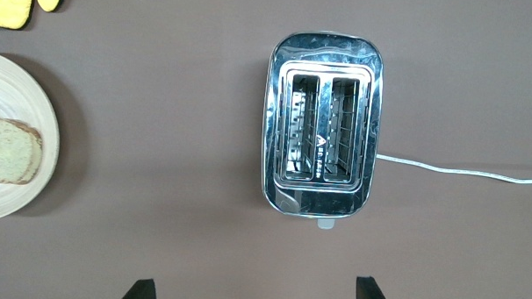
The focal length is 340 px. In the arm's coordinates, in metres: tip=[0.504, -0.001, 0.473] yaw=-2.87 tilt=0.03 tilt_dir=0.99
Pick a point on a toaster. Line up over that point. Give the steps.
Toaster: pixel (322, 134)
Spot straight below the gripper: (273, 174)
Offset right in the picture ~ 0.067 m
Offset up in the picture ~ 0.053 m
Picture right, in the arm's axes = (cos(yaw), sin(yaw)) = (cos(-2.87), sin(-2.87)) = (-0.963, -0.268)
Picture up, in the arm's axes = (-sin(yaw), cos(yaw)) = (0.268, -0.963)
Move = offset right * picture right + offset up * picture up = 0.067 * (-0.963, -0.268) + 0.053 * (0.268, -0.963) = (-0.050, -0.069) m
Goal = tip + move = (0.504, -0.001) + (-0.050, -0.069) = (0.454, -0.070) m
Length of the move = sqrt((-0.050)**2 + (-0.069)**2) = 0.085 m
Lined up already (within 0.02 m)? 0.085 >= 0.02, so no
